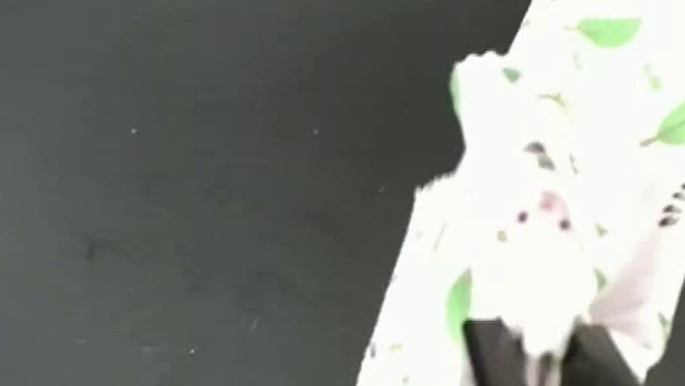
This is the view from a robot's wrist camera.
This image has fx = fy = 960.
### Tell me the distance from the viewpoint to pixel (18, 43). Use m. Answer in a sentence.
The camera is 0.335 metres from pixel (18, 43).

### Camera-to-pixel (569, 316) range in m? Tell me briefly.
Close to 0.166 metres.

### Which of pixel (676, 341) and pixel (521, 350) is at the front, depth-wise? Answer in a sentence.
Pixel (521, 350) sits closer.

### Now determine: pixel (530, 378) or pixel (142, 17), which is farther from the camera? Answer in a sentence.
My answer is pixel (142, 17).

### What's the camera depth reading for pixel (106, 1) in m? Tell me briefly.
Looks like 0.323 metres.

